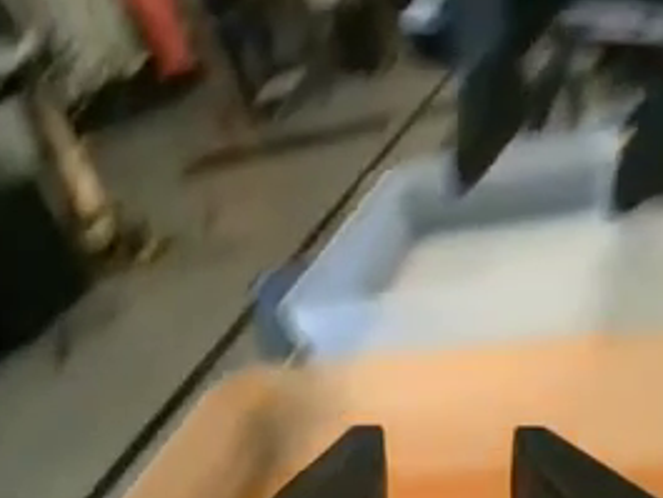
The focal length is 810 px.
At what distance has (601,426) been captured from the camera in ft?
1.167

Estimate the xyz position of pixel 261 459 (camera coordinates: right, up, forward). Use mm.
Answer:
(-37, -112, 427)

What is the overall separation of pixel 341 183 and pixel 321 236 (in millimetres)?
597

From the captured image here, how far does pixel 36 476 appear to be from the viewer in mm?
2332

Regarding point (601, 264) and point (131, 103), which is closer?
point (601, 264)

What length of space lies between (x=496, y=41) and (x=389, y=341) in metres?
0.219

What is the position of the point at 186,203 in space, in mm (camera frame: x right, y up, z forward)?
(-778, 233, 4495)

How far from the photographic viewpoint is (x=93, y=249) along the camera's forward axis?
13.263 ft

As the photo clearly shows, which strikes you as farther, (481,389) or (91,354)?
(91,354)

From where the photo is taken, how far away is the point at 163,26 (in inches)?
204.43

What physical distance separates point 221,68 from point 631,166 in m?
5.290

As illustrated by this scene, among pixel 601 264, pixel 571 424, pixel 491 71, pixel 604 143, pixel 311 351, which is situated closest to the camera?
pixel 491 71

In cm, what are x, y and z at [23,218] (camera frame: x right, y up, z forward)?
(-124.4, 11.4, 339.9)

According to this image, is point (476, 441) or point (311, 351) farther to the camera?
point (311, 351)

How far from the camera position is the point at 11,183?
3.403m

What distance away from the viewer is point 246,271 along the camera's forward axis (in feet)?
10.992

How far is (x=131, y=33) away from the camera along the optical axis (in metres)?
5.152

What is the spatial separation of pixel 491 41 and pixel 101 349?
2.976 metres

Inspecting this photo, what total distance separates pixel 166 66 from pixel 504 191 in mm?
4893

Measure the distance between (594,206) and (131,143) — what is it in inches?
194.11

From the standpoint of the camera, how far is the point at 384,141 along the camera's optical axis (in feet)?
14.480

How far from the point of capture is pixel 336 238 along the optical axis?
0.567 m

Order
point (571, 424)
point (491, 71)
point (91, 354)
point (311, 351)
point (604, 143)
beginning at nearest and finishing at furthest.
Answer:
point (491, 71)
point (571, 424)
point (311, 351)
point (604, 143)
point (91, 354)
